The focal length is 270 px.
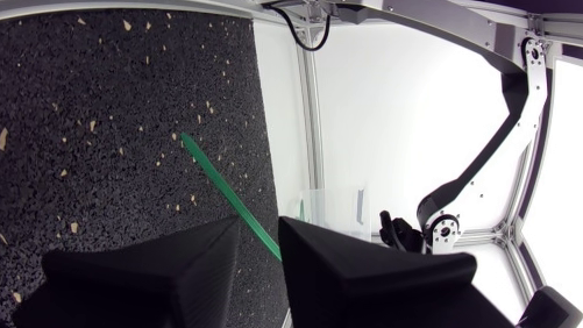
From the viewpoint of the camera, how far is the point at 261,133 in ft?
1.208

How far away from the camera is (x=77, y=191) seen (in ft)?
0.345

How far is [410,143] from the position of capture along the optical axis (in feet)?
2.429

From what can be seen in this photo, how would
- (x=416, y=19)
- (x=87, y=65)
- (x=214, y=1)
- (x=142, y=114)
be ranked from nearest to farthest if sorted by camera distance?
(x=87, y=65) < (x=142, y=114) < (x=214, y=1) < (x=416, y=19)

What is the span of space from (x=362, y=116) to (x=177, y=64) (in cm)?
62.9

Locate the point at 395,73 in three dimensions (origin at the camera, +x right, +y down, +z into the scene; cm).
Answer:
(29.2, -24.4, 66.4)

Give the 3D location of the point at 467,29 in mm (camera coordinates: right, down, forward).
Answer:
(213, -152, 232)

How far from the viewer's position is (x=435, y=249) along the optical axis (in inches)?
12.38

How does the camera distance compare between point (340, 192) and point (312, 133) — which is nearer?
point (340, 192)

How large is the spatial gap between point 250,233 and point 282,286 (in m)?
0.229

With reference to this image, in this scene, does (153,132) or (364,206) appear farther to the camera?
(364,206)

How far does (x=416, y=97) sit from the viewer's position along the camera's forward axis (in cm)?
67.7

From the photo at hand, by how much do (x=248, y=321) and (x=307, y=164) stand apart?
1.703 feet

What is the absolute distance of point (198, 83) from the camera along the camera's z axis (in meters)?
0.216

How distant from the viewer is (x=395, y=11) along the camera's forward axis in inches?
9.83

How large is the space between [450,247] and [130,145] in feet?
1.274

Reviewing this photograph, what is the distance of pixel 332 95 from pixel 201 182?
579 mm

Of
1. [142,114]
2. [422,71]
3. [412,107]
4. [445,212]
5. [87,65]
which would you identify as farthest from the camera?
[412,107]

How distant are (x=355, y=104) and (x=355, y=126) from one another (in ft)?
0.216

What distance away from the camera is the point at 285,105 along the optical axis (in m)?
0.545

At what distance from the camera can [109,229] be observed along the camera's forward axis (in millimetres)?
126

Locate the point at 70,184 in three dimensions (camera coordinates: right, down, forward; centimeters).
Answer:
(-11.2, 1.2, 10.0)

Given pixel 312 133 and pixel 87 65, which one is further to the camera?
pixel 312 133
